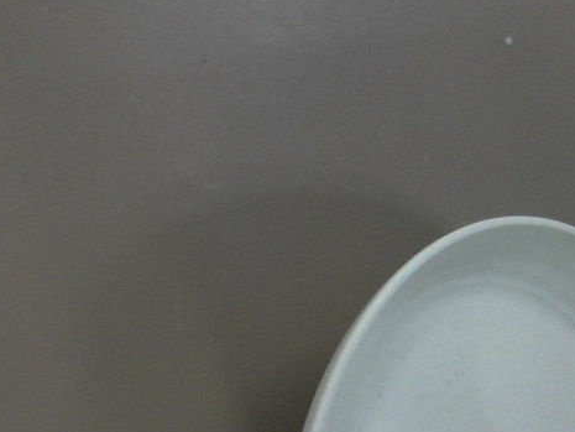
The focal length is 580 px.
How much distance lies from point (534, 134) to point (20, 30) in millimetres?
230

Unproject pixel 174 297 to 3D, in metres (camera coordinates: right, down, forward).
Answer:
(-0.040, 0.029, 0.203)

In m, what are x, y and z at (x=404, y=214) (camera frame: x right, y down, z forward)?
(0.050, 0.000, 0.250)

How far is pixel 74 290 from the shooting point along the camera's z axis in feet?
0.620

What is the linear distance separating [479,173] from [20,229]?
0.196 meters

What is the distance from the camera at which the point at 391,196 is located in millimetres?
248

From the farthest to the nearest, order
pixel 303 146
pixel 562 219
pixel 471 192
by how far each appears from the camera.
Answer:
1. pixel 562 219
2. pixel 471 192
3. pixel 303 146

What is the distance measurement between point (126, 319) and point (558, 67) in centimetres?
24.2

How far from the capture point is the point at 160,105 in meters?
0.210

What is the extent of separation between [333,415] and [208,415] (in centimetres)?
5.3

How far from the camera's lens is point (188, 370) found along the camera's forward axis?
0.663ft

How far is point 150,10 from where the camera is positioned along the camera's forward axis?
0.213m

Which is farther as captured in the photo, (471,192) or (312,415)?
(471,192)

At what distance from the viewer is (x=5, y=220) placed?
0.183 meters

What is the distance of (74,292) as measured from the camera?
189 mm

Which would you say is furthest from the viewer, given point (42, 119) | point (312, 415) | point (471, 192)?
point (471, 192)

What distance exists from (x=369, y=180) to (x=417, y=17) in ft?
0.260

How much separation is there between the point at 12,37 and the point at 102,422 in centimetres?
13.3

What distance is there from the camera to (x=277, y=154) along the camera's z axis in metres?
0.228

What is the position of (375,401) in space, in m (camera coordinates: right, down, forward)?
(0.029, 0.061, 0.188)

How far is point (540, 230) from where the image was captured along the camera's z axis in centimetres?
20.4

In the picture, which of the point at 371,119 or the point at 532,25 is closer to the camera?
the point at 371,119
